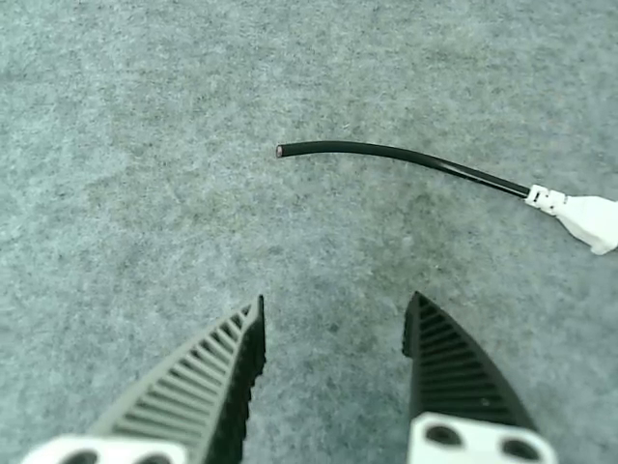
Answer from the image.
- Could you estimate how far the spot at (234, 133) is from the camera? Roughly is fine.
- From the viewpoint of this photo, the spot at (234, 133) is 9 in away.
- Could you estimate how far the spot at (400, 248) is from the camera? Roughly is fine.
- From the viewpoint of this photo, the spot at (400, 248) is 8 in away.
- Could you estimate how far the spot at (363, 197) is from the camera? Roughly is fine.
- From the viewpoint of this photo, the spot at (363, 197) is 8 in away.
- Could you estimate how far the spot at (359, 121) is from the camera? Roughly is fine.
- From the viewpoint of this photo, the spot at (359, 121) is 9 in away.
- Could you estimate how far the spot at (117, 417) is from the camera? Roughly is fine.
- From the viewpoint of this photo, the spot at (117, 417) is 3 in away.
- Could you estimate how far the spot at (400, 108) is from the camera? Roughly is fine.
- From the viewpoint of this photo, the spot at (400, 108) is 9 in away.
